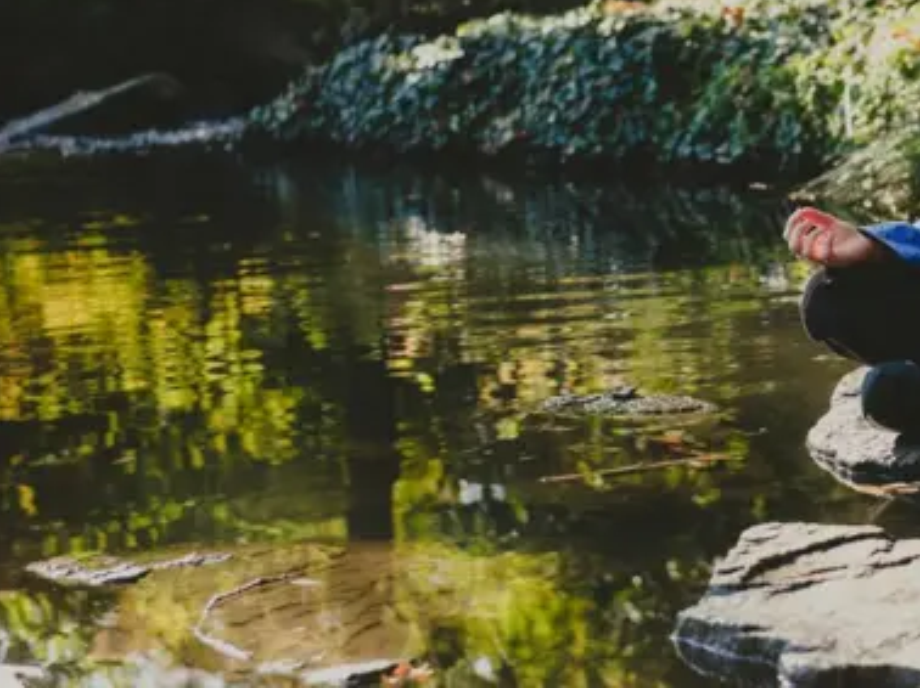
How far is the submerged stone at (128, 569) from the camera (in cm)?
374.4
